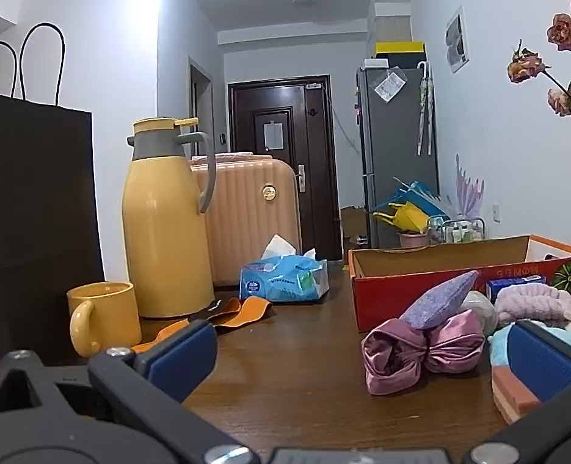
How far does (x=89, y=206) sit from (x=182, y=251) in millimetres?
160

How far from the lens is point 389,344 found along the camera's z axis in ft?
1.287

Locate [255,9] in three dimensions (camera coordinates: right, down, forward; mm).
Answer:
(-364, -2201, 4180)

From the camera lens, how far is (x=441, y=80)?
289.4cm

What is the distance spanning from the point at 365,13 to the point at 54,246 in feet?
14.946

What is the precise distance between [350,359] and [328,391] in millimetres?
78

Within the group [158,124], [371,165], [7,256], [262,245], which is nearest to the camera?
[7,256]

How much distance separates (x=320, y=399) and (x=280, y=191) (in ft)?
1.621

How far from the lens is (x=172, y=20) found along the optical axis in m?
3.219

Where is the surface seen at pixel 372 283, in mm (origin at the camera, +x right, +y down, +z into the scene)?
(102, 61, 530)

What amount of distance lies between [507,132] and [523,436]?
2099 mm

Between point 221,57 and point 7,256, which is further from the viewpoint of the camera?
point 221,57

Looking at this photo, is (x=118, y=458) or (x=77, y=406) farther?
(x=77, y=406)

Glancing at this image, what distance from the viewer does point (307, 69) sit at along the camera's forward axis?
4963 mm

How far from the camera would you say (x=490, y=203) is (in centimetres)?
219.9

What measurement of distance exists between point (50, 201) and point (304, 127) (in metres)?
4.684

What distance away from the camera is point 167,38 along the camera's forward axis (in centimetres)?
312.6

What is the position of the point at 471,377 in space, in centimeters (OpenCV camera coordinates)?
(16.6, 13.7, 38.0)

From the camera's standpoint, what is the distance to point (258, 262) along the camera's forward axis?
0.758m

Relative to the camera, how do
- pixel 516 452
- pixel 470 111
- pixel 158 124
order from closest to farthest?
1. pixel 516 452
2. pixel 158 124
3. pixel 470 111

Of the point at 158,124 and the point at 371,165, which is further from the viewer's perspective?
the point at 371,165

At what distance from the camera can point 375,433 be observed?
0.318 meters

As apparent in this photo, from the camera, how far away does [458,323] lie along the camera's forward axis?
15.57 inches
